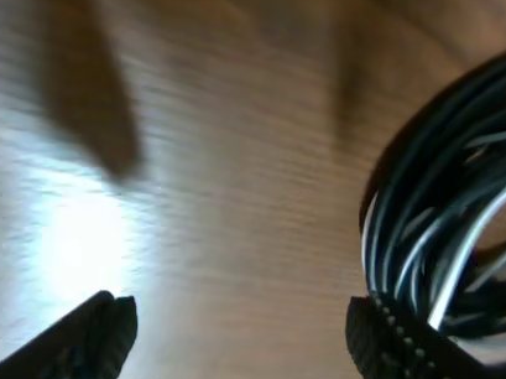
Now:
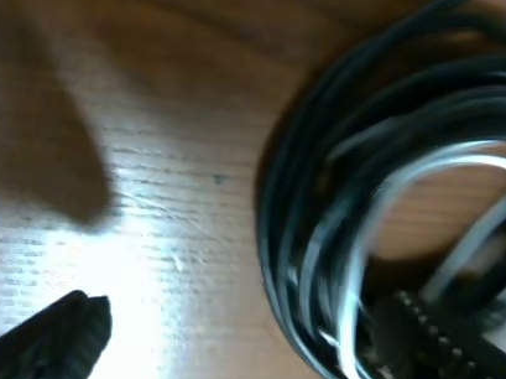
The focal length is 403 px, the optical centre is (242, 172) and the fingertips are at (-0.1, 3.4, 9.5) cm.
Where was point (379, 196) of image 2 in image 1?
[499, 196]
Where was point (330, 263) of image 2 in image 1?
[444, 244]
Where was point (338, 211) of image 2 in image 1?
[466, 201]
